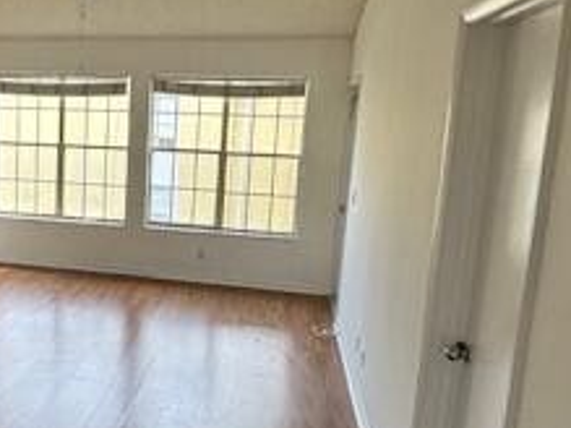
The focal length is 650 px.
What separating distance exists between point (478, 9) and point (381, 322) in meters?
1.73

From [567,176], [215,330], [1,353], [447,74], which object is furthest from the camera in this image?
[215,330]

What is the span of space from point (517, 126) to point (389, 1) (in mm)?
2362

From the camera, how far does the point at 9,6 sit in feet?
18.7

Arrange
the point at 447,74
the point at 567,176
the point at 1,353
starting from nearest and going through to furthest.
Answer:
the point at 567,176
the point at 447,74
the point at 1,353

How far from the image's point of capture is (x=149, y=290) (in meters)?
6.47

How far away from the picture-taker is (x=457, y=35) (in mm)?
2398

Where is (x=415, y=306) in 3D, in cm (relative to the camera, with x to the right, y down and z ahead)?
(44, 35, 268)

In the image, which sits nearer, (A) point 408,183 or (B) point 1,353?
(A) point 408,183

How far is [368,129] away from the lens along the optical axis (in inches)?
191

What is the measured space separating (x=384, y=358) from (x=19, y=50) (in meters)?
5.27

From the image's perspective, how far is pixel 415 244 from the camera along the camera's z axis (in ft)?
9.22

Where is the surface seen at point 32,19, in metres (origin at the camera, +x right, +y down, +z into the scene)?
(-2.49, -1.93, 6.08)

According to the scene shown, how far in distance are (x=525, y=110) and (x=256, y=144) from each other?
5026 millimetres

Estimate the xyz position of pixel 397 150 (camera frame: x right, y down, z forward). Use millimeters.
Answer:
(484, -310, 3501)

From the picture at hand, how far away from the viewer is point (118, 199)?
6982 millimetres

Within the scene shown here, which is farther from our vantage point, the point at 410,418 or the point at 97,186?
the point at 97,186

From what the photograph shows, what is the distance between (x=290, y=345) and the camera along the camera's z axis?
524cm

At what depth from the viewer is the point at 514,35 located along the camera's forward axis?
2225 millimetres

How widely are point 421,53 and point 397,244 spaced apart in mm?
833

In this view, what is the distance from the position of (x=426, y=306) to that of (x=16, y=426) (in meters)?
2.15

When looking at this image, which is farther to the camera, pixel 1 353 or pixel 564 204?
pixel 1 353

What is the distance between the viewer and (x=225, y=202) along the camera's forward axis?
702 centimetres
